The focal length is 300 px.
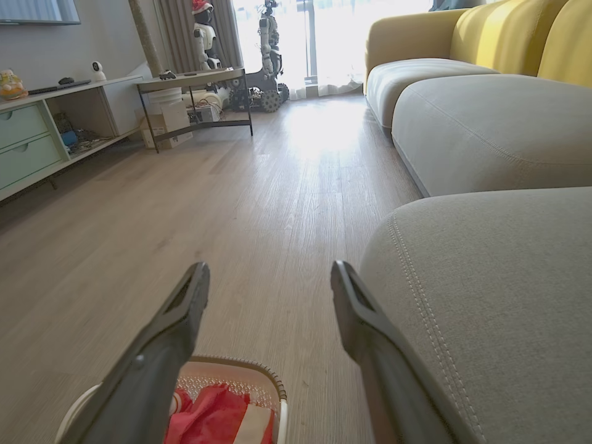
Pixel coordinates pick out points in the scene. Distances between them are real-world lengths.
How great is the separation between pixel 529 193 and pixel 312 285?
20.87 inches

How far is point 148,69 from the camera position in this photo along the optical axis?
2.831m

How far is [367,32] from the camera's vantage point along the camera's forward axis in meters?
2.555

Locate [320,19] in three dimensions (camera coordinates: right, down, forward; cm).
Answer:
(26.3, -222.0, 337.4)

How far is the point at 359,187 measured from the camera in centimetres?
136.0

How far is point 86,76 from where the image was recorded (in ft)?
7.018

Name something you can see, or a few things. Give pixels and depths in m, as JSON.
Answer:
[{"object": "basket", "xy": [243, 368], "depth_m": 0.456}]

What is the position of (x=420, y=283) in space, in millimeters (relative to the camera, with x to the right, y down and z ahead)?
(132, 66, 340)

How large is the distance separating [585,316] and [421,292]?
0.123m

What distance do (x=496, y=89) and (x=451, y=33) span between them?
174.0cm

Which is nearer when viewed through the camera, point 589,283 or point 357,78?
point 589,283

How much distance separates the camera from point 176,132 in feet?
7.447

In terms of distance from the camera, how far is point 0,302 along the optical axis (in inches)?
34.35

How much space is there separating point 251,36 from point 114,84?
1.985 m

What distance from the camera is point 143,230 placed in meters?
1.195

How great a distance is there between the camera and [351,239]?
101.9cm

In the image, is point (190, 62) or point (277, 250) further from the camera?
point (190, 62)

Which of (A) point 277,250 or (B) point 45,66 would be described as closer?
(A) point 277,250
